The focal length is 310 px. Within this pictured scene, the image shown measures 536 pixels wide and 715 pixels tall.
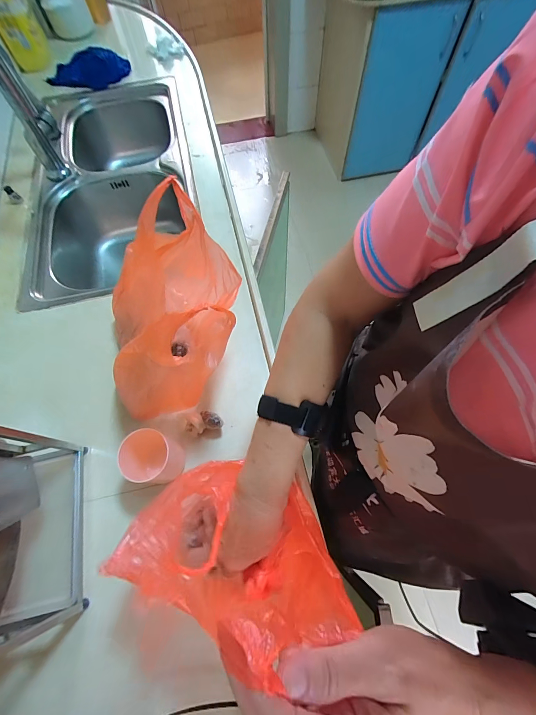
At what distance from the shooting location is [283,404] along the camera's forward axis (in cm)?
32.5

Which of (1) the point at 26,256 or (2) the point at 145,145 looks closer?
(1) the point at 26,256

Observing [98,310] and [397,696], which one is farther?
[98,310]

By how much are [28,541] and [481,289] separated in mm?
629

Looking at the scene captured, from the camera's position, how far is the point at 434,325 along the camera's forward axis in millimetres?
214

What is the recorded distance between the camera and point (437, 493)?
22.0 centimetres

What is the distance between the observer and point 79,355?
1.971ft

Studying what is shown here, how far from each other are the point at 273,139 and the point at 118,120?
4.036 ft

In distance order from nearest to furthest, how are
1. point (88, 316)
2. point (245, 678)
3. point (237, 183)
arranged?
point (245, 678)
point (88, 316)
point (237, 183)

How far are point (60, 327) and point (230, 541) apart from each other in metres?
0.51

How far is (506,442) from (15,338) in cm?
72.1

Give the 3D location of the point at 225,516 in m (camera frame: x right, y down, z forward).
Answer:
(-0.047, 0.173, 0.340)

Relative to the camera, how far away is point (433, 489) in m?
0.22

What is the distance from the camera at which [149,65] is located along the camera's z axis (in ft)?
4.01

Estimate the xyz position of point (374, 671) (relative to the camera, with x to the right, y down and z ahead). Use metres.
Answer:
(0.058, 0.171, 0.170)

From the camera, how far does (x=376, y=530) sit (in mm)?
357

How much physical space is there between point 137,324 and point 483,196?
465mm

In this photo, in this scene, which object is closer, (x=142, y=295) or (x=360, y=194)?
(x=142, y=295)

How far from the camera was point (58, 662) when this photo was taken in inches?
16.04

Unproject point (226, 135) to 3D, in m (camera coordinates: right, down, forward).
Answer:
(-0.232, -1.236, 1.740)

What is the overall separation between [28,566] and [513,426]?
599 millimetres

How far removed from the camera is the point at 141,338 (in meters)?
0.33

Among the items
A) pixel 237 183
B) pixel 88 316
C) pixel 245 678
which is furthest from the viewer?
pixel 237 183
